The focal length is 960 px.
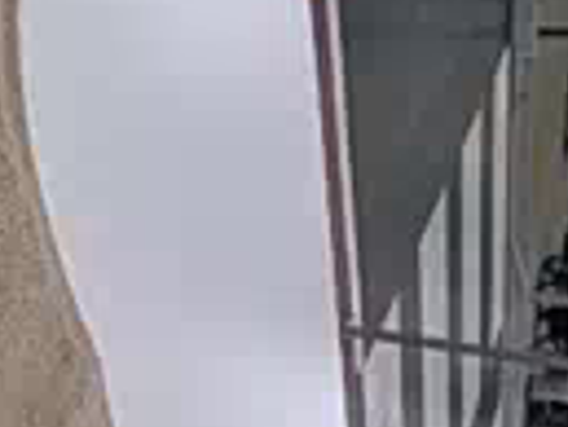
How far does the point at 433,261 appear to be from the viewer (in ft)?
16.718

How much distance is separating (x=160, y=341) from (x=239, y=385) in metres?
0.095

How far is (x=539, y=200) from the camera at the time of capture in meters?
8.339

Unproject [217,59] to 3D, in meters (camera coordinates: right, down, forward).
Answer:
(-0.029, -0.064, 0.401)

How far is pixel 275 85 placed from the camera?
461 mm

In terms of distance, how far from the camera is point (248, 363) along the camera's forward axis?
47.1 cm

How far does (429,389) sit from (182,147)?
16.393 ft

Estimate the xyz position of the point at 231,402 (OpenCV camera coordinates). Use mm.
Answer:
(-27, 91, 457)

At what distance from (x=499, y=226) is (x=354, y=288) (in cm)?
308.6

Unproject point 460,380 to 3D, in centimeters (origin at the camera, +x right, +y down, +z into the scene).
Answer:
(104.5, 103.3, 605.7)

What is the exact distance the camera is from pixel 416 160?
14.938 ft

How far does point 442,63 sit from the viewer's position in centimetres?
486.3

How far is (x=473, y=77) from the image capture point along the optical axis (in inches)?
220.98

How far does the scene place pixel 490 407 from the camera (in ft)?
23.541

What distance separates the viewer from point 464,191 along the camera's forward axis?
560.9cm
